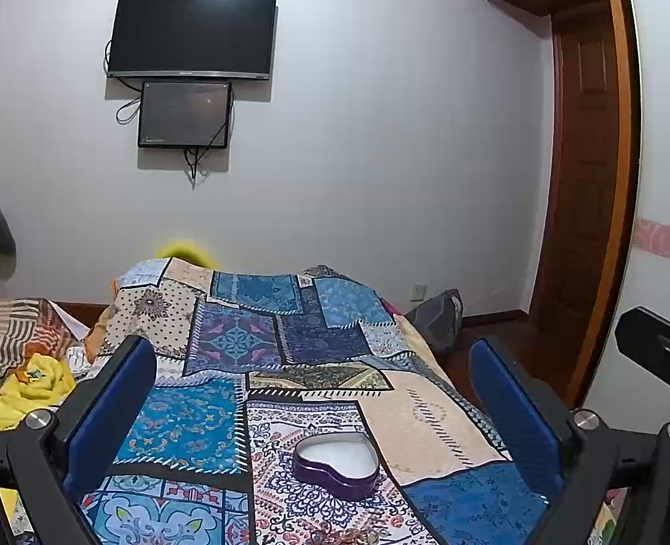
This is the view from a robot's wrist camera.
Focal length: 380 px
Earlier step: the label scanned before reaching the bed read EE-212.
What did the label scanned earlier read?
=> EE-212
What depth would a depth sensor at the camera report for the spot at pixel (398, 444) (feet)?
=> approx. 1.6 ft
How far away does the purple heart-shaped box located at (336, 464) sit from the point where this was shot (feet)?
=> approx. 1.3 ft
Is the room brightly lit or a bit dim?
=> A bit dim
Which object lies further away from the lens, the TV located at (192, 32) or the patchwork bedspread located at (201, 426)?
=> the TV
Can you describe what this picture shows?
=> Two gripper fingers with blue pads reach over a bed with a patchwork cover, where a purple heart-shaped container sits, with screens on the wall and a wooden door behind.
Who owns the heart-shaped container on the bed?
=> The photo can't tell me who owns it.
